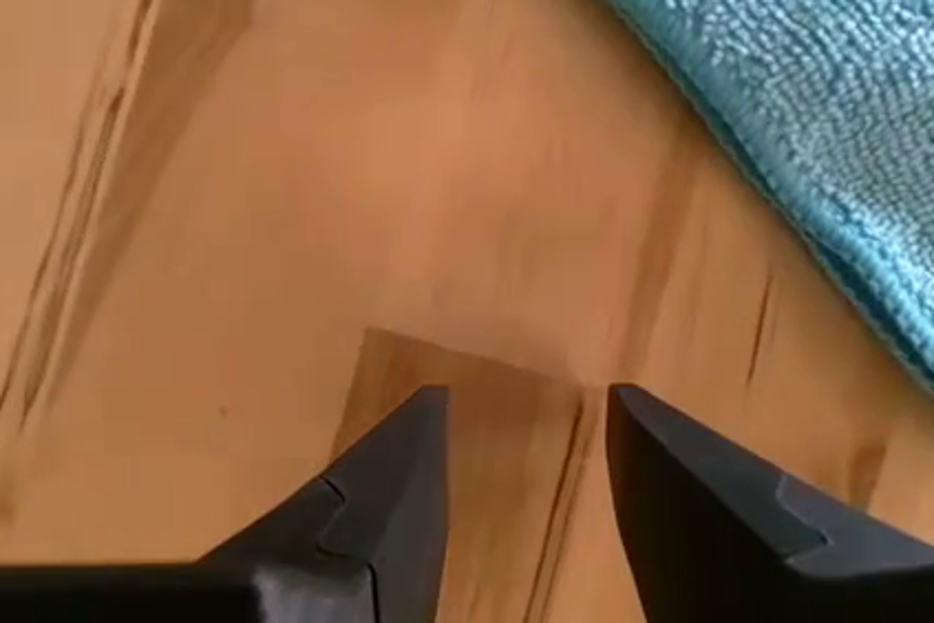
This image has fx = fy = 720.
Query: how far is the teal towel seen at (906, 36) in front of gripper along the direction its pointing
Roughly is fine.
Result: ~2cm
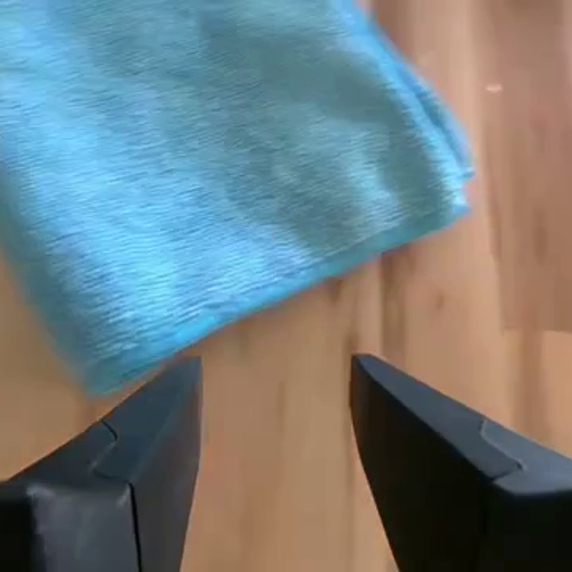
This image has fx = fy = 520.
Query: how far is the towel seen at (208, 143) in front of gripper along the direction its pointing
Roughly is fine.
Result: ~9cm
